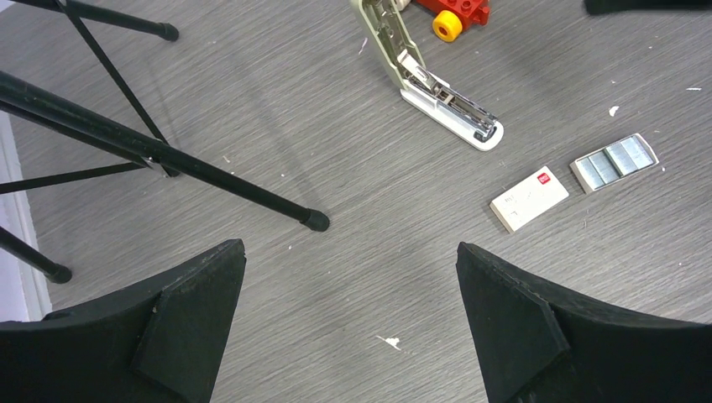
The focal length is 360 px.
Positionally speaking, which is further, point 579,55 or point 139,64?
point 139,64

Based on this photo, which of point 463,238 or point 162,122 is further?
point 162,122

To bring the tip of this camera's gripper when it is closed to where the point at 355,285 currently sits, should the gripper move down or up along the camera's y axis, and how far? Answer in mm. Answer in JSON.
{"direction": "down", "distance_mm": 57}

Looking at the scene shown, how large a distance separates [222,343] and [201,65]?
376 millimetres

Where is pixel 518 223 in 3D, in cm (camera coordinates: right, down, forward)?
(13.4, 1.7, 29.8)

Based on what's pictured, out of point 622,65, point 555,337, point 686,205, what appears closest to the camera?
point 555,337

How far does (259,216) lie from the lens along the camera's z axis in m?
0.361

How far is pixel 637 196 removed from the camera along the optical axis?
29.9 centimetres

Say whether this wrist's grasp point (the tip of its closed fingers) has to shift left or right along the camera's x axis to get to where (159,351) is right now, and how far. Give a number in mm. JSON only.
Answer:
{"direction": "left", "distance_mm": 43}

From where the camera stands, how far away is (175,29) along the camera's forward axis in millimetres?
420

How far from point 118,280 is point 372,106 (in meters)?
0.320

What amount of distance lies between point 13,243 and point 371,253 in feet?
1.017

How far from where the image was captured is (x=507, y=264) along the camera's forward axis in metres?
0.111

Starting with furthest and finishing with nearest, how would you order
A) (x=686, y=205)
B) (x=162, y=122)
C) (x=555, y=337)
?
(x=162, y=122) > (x=686, y=205) > (x=555, y=337)

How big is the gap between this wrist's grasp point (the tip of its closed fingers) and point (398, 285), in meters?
0.186

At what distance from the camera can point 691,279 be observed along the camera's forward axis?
11.05 inches

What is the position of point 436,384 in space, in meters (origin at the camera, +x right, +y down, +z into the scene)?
(0.067, 0.152, 0.301)

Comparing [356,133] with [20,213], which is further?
[20,213]

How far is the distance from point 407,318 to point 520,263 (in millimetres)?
107

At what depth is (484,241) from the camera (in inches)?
12.43

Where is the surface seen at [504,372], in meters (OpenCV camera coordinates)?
(0.042, 0.048, 0.102)

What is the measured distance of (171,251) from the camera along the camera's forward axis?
1.222ft

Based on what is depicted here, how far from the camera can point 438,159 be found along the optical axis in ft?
1.108

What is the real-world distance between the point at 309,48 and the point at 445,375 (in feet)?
1.134

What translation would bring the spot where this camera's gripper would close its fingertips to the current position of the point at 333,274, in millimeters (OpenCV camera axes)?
(-17, 48, 186)

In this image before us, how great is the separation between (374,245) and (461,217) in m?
0.082

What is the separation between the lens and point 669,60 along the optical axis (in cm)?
31.6
